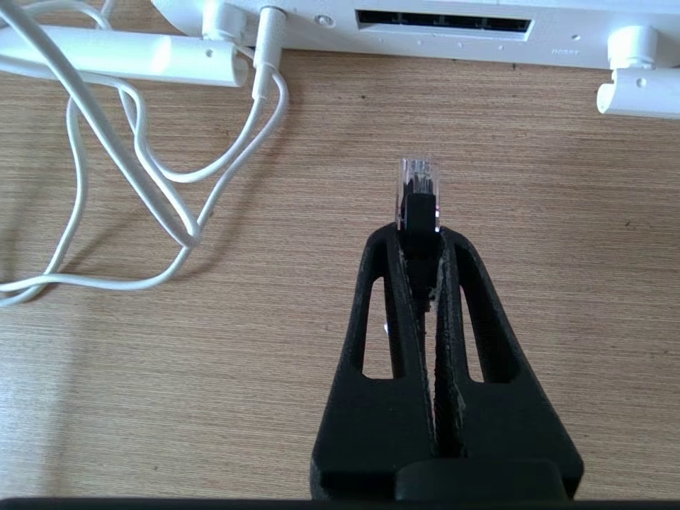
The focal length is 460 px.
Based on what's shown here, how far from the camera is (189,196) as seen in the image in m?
0.175

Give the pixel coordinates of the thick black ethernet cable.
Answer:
[417, 192]

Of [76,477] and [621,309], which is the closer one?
[621,309]

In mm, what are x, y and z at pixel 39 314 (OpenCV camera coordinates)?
(-112, 22, 180)

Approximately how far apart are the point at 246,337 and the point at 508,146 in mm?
114

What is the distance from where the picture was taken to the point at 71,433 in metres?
0.173

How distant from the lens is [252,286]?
16.7 cm

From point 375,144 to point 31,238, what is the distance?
0.446 feet

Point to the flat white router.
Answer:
(442,20)

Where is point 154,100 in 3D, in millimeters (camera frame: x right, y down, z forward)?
(-70, -59, 181)

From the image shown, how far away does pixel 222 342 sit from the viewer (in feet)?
0.547

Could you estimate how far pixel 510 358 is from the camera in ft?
0.278

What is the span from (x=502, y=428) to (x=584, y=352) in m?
0.094

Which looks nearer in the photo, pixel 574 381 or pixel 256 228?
pixel 574 381

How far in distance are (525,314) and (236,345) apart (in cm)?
10.1

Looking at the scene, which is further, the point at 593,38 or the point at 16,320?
the point at 16,320

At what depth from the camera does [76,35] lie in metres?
0.163

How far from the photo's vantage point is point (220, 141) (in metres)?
0.175

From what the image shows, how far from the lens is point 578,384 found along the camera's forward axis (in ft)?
0.477
